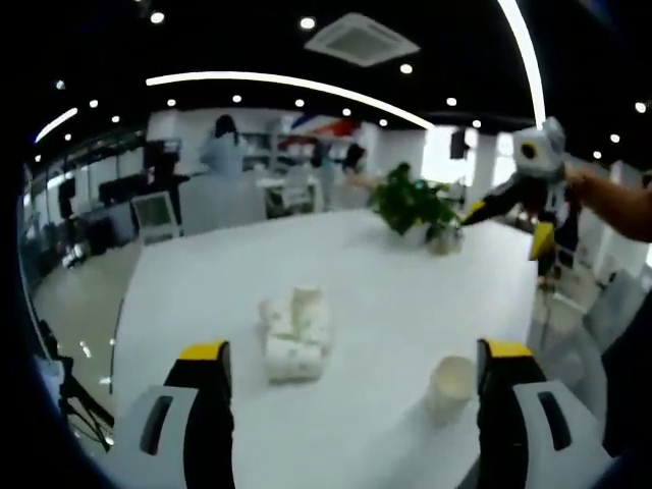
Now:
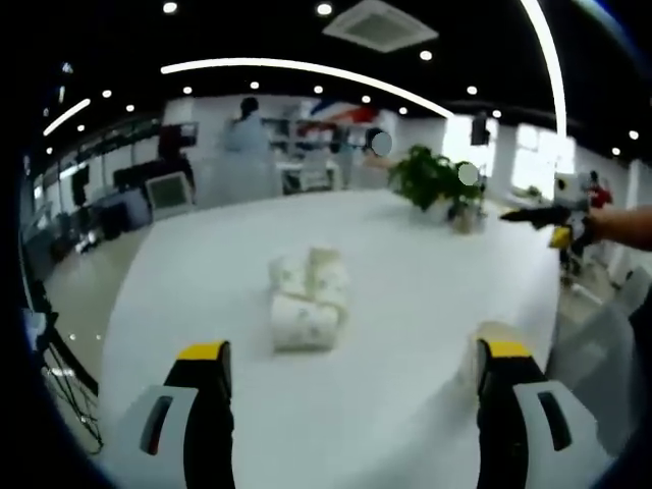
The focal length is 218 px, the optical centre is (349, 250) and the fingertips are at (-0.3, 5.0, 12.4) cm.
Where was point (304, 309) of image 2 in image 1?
[292, 349]
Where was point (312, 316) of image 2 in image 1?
[300, 354]
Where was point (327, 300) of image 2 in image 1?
[312, 338]
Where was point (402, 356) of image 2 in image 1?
[380, 381]
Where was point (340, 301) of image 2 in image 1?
[324, 338]
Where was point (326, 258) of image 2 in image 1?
[310, 298]
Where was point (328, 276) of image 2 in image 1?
[312, 315]
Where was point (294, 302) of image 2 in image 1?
[284, 341]
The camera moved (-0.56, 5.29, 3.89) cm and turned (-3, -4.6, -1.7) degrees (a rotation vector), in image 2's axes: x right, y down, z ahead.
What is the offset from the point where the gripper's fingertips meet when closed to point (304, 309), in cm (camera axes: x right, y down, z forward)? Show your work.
In image 1: (292, 349)
Lens distortion: too large to triangulate
Depth by eye ≈ 26.5 cm
Right of the camera ≈ -5.7 cm
Down from the camera ≈ 7.6 cm
Offset = (right, down, depth) − fingertips = (-5.7, 7.6, 26.5) − (-0.3, 5.0, 12.4) = (-5.4, 2.6, 14.1) cm
Is that point where the fingertips would close? no
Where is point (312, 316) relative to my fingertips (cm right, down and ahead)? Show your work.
In image 1: (300, 354)
Lens distortion: too large to triangulate
Depth by eye ≈ 26.2 cm
Right of the camera ≈ -4.6 cm
Down from the camera ≈ 8.3 cm
Offset = (right, down, depth) − fingertips = (-4.6, 8.3, 26.2) − (-0.3, 5.0, 12.4) = (-4.3, 3.3, 13.8) cm
Is that point where the fingertips would close? no
